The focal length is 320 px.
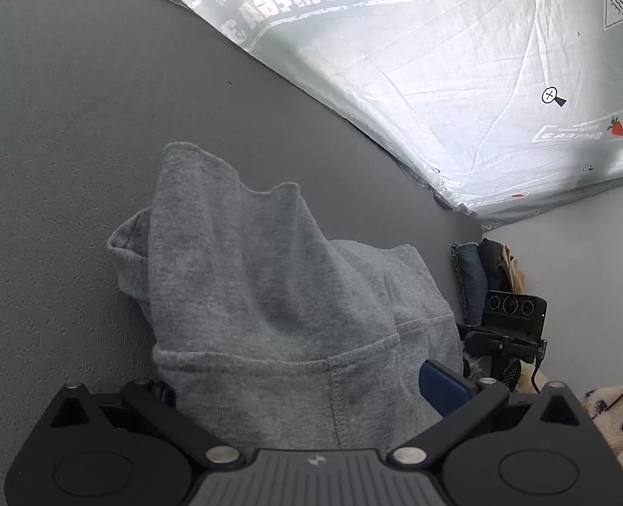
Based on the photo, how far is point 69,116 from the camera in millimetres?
117

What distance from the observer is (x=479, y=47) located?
0.26m

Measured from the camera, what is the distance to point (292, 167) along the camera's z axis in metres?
0.26

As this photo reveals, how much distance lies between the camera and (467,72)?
0.30 metres

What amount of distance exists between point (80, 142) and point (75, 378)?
0.363 ft

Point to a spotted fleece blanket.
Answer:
(614, 421)

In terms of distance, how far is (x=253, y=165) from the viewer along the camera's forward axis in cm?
22.0

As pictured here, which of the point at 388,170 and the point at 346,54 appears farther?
the point at 388,170

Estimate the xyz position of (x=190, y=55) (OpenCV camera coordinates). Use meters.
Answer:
(-0.094, -0.159, 0.203)

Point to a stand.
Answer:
[500,345]

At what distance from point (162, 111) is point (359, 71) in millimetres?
248

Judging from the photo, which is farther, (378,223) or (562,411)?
(378,223)

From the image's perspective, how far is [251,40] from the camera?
0.27 meters

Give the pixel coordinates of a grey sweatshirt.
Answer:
[253, 298]

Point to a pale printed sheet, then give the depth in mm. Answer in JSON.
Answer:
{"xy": [486, 85], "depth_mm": 317}

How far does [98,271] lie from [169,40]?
193mm

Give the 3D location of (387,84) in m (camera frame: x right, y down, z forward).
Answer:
(0.092, -0.210, 0.344)

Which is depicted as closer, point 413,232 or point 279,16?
point 279,16

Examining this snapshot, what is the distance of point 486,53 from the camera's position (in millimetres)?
261

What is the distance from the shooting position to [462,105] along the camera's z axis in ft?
1.21

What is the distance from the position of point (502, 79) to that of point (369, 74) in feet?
0.56
